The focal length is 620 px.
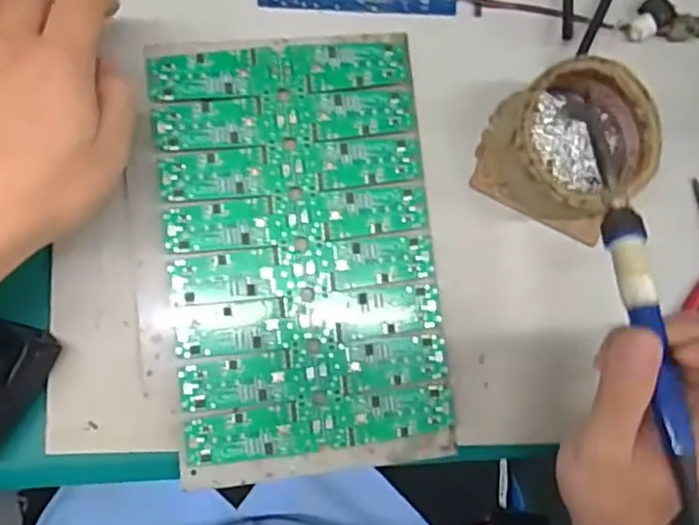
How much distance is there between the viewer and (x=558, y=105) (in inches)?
15.03

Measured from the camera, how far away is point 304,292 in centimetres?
35.0

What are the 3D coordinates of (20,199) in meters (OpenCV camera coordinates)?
(-0.139, -0.026, 0.263)

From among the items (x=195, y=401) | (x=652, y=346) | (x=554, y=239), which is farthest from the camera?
(x=554, y=239)

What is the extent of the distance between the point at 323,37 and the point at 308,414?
8.74 inches

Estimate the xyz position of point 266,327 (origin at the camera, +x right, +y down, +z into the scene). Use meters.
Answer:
(-0.046, 0.036, 0.345)

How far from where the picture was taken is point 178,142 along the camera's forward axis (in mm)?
350

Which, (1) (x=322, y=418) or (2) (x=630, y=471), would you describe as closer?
(2) (x=630, y=471)

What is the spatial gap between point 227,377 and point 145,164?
0.421ft

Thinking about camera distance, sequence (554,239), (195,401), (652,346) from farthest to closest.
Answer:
(554,239) → (195,401) → (652,346)

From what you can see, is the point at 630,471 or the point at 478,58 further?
the point at 478,58

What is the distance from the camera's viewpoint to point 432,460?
1.170ft

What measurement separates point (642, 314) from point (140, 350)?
0.26m

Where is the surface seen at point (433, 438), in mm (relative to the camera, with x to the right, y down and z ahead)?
(48, 102, 357)

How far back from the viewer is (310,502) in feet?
1.70

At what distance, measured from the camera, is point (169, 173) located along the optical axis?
1.142 feet

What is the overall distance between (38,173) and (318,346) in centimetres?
16.5

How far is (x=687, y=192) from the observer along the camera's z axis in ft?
1.30

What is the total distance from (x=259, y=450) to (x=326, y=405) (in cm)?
4.4

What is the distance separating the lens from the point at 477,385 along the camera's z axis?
0.37 meters

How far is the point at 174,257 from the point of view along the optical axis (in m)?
0.34

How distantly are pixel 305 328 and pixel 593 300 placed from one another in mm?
166
